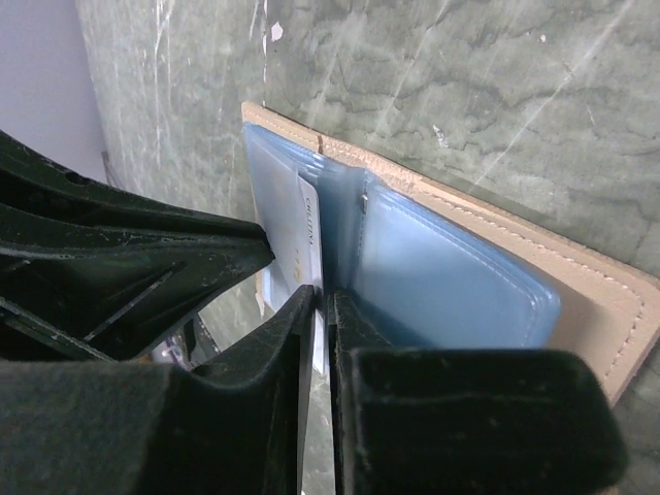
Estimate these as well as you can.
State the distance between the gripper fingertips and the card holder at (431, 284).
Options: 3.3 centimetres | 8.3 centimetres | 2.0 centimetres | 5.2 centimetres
5.2 centimetres
